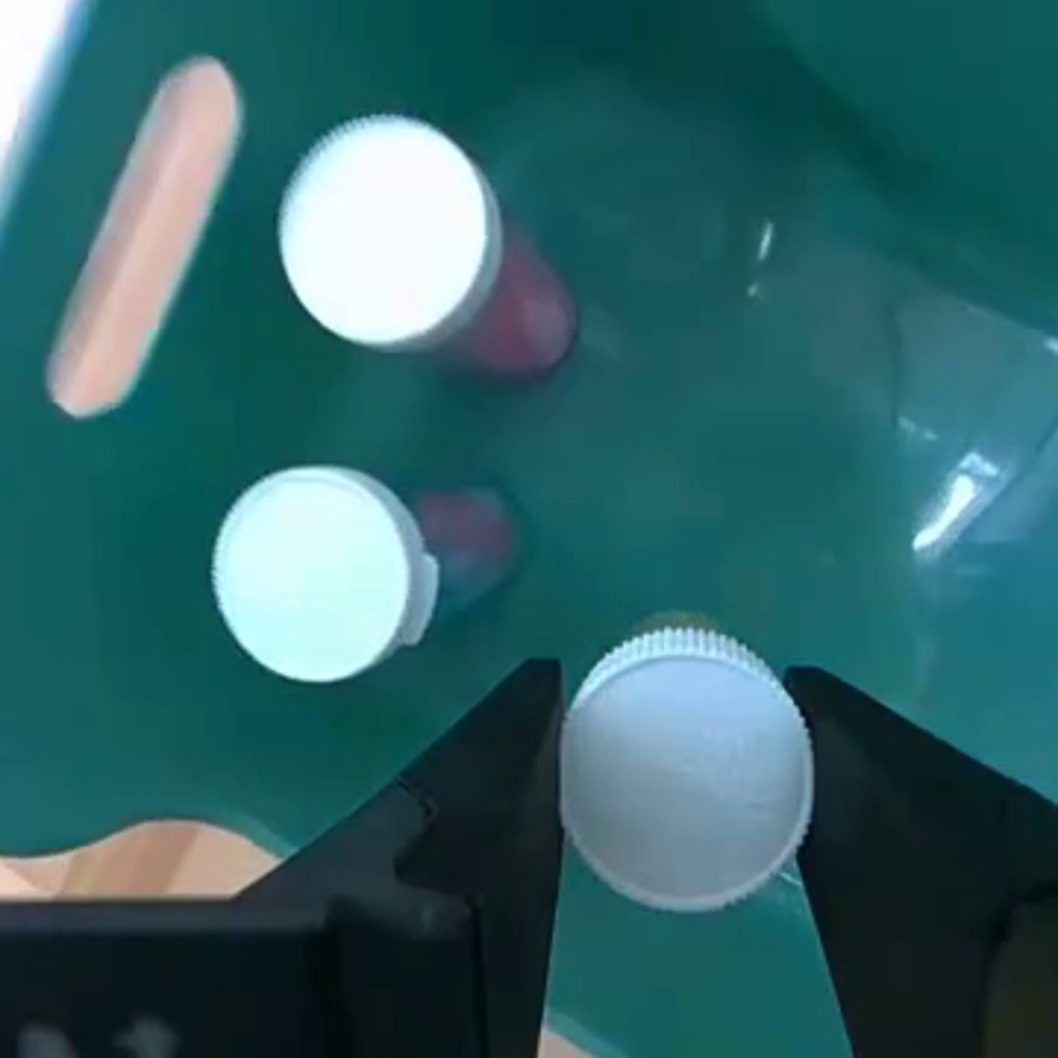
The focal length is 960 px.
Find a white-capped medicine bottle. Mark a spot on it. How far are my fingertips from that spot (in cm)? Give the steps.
Where the fingertips would meet: pixel (678, 704), depth ≈ 11.0 cm
White-capped medicine bottle: pixel (686, 771), depth ≈ 9.7 cm
Forward = object depth − fingertip depth = 9.7 − 11.0 = -1.3 cm
Right of the fingertips ≈ 0.0 cm
Down from the fingertips ≈ 0.5 cm
Straight-line distance = √(forward² + right² + down²) = √((-1.3)² + 0.0² + 0.5²) = 1.4 cm
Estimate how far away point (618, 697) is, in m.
0.098
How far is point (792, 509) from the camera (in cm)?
16.7
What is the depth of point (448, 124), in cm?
15.7
